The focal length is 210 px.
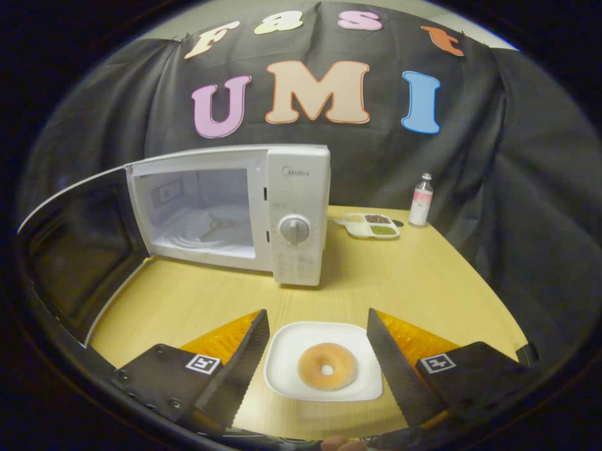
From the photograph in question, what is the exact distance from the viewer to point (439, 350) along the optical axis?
2.52 inches

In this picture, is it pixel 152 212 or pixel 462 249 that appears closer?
pixel 152 212

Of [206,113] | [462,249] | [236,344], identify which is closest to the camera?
[236,344]

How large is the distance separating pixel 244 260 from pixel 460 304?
43.3cm

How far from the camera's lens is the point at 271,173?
0.826ft

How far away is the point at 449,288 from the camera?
0.998 ft

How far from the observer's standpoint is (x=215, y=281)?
13.78 inches

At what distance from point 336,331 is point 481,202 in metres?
0.853

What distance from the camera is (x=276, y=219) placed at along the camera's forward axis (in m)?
0.281

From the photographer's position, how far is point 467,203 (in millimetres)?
620

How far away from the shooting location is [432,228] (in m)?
0.562

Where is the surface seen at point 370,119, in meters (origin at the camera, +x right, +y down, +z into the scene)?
(0.224, -0.412, 0.554)

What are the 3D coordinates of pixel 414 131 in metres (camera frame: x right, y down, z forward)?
(0.388, -0.381, 0.540)

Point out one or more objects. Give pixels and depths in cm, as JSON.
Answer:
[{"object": "bottle", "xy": [421, 200], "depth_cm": 53.1}, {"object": "bare turntable", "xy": [200, 228], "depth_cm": 42.7}, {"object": "white plate", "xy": [294, 376], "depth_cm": 17.8}, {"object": "divided snack tray", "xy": [372, 225], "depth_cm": 54.9}, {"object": "microwave", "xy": [294, 207], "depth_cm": 26.9}, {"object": "doughnut", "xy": [327, 366], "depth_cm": 18.6}]

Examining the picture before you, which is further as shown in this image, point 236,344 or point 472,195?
point 472,195

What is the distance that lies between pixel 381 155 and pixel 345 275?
19.53 inches

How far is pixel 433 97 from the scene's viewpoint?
446 mm

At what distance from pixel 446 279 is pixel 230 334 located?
431mm
